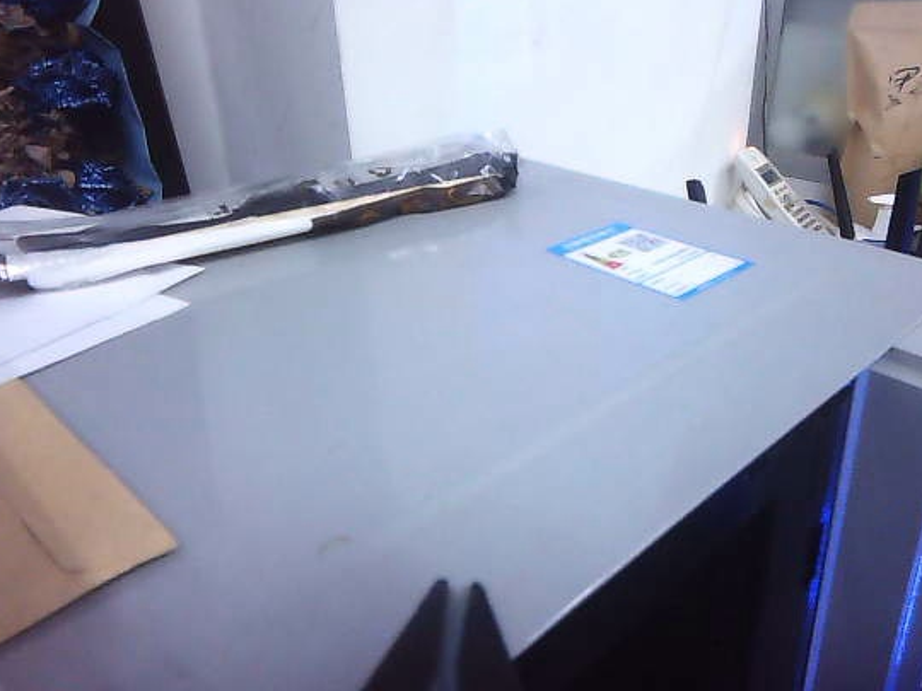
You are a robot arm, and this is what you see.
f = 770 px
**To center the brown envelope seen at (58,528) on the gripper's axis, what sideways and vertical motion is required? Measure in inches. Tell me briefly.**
It's 3.4 in left and 1.5 in down.

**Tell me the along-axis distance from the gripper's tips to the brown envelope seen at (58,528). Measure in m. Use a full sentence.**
In the pointing direction, the distance still to close between the jaws and the brown envelope seen at (58,528) is 0.047 m.

